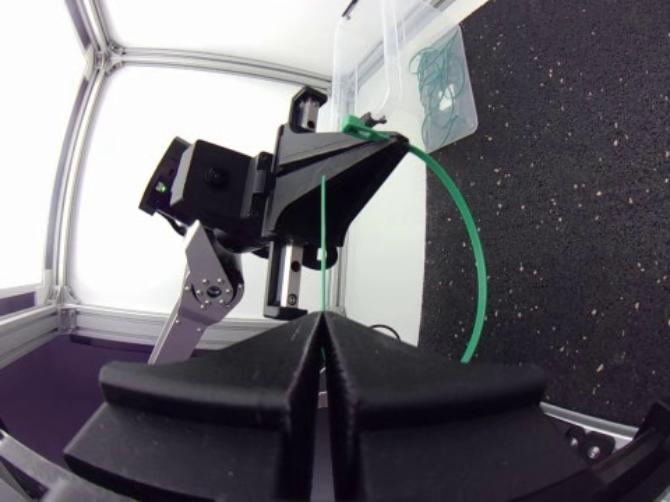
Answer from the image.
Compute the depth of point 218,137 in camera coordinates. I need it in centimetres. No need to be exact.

Roughly 77 cm.

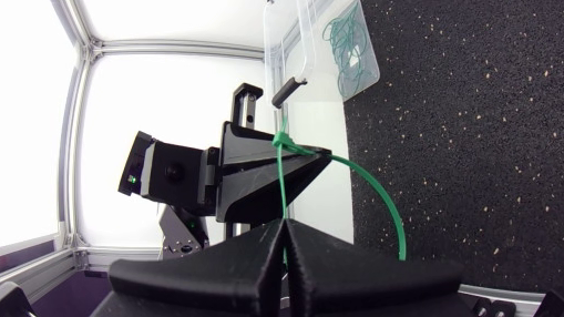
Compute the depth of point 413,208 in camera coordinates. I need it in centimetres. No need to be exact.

Roughly 37 cm.

